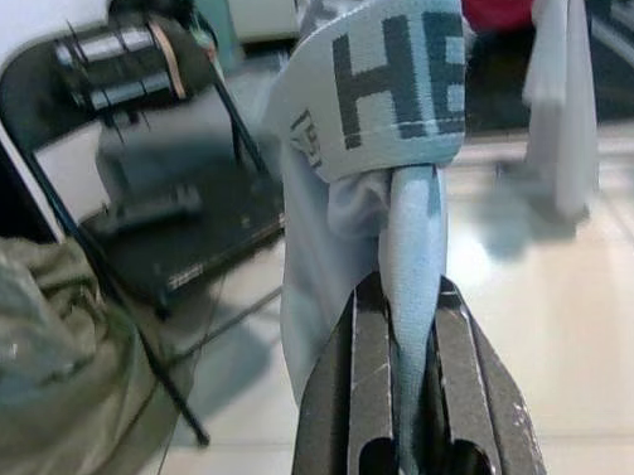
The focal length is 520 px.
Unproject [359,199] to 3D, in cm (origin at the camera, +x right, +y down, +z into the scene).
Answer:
(0.8, -0.7, 9.8)

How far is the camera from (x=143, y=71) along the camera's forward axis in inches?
40.30

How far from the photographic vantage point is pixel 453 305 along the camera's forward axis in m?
0.083

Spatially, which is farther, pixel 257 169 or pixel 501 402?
pixel 257 169

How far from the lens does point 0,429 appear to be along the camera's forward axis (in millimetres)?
852

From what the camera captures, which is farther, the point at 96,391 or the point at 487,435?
the point at 96,391

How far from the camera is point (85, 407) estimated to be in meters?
0.904

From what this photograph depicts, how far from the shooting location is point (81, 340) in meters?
0.892

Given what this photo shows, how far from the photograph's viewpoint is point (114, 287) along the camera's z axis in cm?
95.2

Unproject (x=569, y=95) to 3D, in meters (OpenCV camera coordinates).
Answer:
(0.660, -0.373, 1.278)

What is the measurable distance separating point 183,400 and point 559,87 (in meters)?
1.169

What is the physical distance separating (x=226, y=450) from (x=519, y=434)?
106.6cm

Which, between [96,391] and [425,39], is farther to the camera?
[96,391]

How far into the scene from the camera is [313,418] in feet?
0.227

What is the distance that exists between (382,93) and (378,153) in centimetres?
1.0

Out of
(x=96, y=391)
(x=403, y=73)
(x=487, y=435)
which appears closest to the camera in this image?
(x=487, y=435)

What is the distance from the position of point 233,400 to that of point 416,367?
3.660 feet

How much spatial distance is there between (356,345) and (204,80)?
45.24 inches

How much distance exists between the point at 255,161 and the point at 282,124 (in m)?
1.088

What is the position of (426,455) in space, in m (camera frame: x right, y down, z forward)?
(0.016, 0.032, 0.076)

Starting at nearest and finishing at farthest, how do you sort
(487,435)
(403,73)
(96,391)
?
(487,435) → (403,73) → (96,391)

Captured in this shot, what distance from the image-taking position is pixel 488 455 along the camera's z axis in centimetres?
6.3

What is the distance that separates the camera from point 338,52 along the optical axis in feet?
0.310
